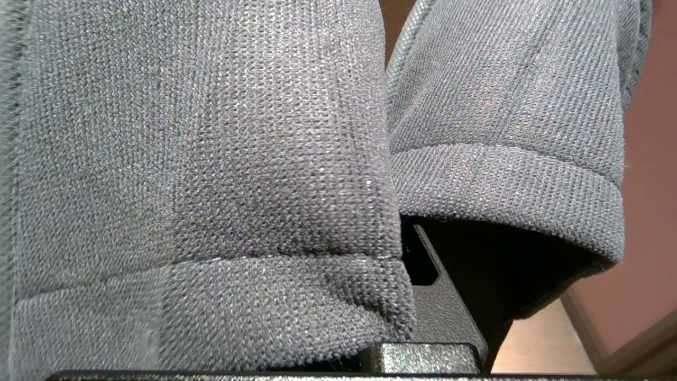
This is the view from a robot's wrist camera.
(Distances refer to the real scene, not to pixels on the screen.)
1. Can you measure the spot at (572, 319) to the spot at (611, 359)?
~11.2 cm
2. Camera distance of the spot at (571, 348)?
~74.3 cm
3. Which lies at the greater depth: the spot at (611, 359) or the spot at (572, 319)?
the spot at (572, 319)
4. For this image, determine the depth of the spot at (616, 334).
~68.6 cm
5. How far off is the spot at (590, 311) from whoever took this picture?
~75.1 cm
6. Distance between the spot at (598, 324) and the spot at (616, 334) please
~4.4 cm
